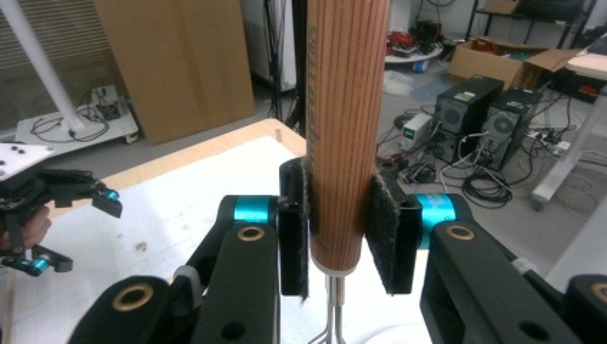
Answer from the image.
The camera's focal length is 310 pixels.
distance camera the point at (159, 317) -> I'd say 5.0 cm.
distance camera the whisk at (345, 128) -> I'd say 8.2 cm.
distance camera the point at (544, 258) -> I'd say 118.0 cm.
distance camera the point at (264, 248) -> I'd say 6.2 cm.
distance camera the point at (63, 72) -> I'd say 205.7 cm.
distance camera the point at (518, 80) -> I'd say 208.6 cm.
